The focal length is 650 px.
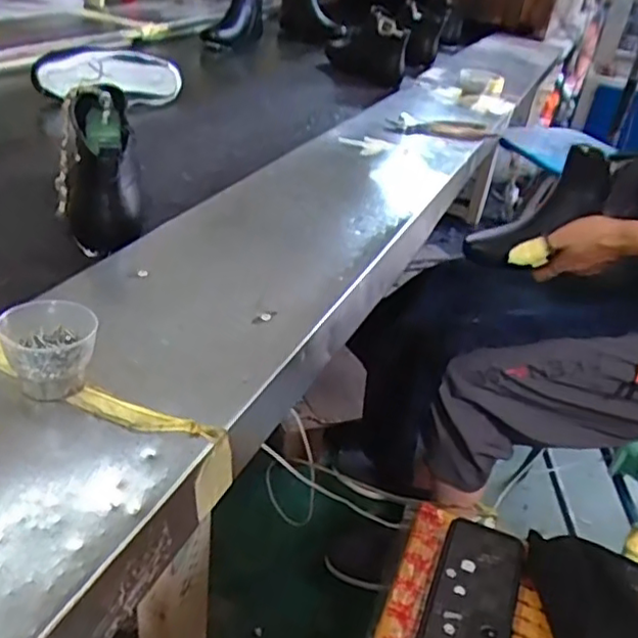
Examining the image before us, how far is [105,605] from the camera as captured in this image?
1.168 ft

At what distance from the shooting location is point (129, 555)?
0.367 m

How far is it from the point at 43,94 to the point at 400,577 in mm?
979

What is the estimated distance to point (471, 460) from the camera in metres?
0.989

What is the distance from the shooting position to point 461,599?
619mm

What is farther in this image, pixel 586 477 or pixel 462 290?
pixel 586 477

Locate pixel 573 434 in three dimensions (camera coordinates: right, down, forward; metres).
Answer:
(0.365, 0.165, 0.938)

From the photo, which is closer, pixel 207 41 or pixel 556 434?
pixel 556 434

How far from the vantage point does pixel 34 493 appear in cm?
38.5

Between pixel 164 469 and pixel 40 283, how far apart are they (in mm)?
342

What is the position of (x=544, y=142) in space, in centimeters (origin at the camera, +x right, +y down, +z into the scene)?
(56.3, -44.0, 162.8)

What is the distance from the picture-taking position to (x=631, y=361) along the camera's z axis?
32.26 inches

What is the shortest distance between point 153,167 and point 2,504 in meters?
0.644

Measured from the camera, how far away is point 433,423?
98.3 cm

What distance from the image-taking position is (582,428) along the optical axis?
0.926 m

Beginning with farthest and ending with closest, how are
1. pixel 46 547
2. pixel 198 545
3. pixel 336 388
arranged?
pixel 336 388 → pixel 198 545 → pixel 46 547

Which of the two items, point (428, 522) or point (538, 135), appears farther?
point (538, 135)

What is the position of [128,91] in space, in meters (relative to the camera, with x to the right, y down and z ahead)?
(-0.348, -0.415, 1.189)

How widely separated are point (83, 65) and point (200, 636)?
3.064ft

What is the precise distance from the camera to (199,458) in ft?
1.374

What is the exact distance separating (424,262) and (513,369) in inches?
53.58

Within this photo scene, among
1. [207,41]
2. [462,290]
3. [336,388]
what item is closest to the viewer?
[462,290]

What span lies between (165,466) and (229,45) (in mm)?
1513
